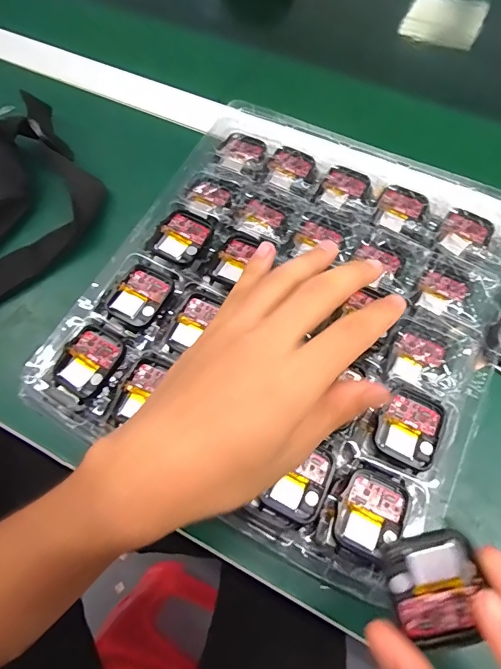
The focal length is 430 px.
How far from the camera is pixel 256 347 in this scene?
0.202 meters

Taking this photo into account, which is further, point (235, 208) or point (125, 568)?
point (125, 568)

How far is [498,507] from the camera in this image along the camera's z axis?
0.267 m

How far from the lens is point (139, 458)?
0.197 m

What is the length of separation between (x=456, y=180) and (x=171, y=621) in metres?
0.763

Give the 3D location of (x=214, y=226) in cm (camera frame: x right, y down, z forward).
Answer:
(-2.7, -8.3, 32.4)

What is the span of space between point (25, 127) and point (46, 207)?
7.0cm

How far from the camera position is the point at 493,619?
14.3cm

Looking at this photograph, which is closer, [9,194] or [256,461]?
[256,461]

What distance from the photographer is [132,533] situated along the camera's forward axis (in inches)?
8.03

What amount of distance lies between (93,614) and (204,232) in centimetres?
85.5

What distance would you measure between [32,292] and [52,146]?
0.436 feet

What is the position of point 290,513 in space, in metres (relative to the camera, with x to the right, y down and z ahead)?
(0.023, 0.101, 0.248)

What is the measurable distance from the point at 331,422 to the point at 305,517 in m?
0.070

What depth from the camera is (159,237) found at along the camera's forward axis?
1.049ft

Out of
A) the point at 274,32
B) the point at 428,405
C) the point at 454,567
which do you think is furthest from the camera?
the point at 274,32

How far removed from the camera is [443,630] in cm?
16.9

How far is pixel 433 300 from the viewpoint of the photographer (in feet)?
0.964

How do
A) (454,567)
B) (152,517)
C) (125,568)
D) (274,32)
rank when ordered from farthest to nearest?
(274,32), (125,568), (152,517), (454,567)

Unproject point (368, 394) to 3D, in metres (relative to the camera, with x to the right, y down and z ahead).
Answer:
(0.059, 0.030, 0.213)

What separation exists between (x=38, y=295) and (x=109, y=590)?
30.13 inches

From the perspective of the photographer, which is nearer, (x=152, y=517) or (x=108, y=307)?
(x=152, y=517)

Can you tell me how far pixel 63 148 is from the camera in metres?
0.379
